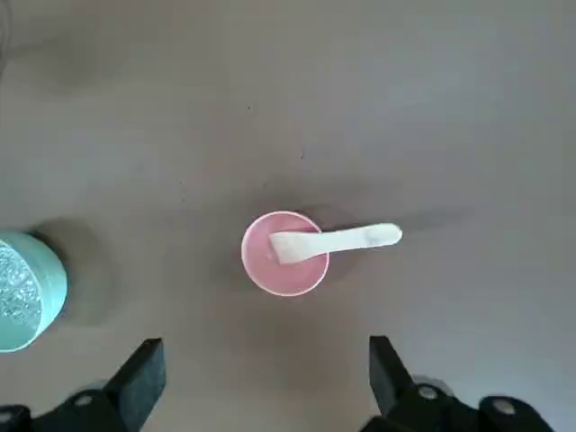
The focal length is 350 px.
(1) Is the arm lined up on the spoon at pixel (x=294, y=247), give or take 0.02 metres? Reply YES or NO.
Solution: NO.
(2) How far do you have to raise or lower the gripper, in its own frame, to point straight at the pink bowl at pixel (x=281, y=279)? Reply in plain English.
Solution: Shift 0.073 metres down.
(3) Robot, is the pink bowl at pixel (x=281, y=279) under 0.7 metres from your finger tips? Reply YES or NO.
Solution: YES.
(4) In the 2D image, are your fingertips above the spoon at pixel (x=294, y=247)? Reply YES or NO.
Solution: NO.
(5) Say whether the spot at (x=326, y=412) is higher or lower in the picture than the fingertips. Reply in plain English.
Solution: The spot at (x=326, y=412) is lower in the picture.
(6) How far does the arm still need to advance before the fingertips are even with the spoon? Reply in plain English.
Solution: 0.345 metres more.
